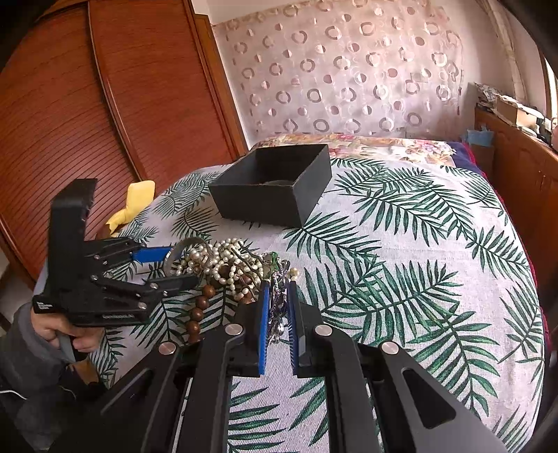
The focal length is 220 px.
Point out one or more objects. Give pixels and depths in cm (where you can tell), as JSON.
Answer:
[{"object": "wooden wardrobe", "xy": [104, 121]}, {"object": "flowered pillow", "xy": [383, 145], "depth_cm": 107.2}, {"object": "yellow cloth", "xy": [135, 201], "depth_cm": 60.7}, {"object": "box", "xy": [276, 184]}]

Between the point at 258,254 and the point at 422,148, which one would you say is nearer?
the point at 258,254

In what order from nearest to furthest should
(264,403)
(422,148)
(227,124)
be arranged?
(264,403), (422,148), (227,124)

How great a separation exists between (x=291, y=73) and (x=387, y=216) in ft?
6.879

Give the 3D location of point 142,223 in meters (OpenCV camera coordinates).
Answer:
(-0.282, -0.025, 0.384)

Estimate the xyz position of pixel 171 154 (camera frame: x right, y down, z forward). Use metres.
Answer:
(-0.565, -0.428, 0.979)

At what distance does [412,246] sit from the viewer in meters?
0.183

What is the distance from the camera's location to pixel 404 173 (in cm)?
28.6

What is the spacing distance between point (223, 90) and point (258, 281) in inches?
92.51

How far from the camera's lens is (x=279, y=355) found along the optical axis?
0.464ft

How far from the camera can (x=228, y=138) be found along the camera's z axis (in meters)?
1.356

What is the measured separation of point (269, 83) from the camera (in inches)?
70.25

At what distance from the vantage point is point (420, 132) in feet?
4.977

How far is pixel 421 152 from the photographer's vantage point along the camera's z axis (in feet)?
3.089

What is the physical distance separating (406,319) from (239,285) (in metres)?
0.146

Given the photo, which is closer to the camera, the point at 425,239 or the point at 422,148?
the point at 425,239

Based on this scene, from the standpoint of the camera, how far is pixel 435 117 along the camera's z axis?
134.0 centimetres

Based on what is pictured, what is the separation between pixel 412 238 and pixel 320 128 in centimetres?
208.5
